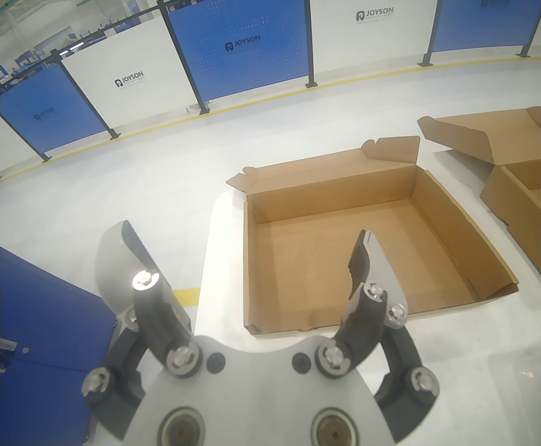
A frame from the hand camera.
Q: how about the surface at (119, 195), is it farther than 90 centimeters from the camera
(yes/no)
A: yes
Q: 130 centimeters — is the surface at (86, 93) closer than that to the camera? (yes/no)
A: no
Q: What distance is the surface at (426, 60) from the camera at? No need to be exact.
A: 249 centimeters
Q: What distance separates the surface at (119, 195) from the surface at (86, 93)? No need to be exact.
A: 202 centimeters
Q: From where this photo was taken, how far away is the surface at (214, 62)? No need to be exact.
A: 254 centimeters
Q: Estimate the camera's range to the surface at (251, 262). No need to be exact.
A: 31 centimeters
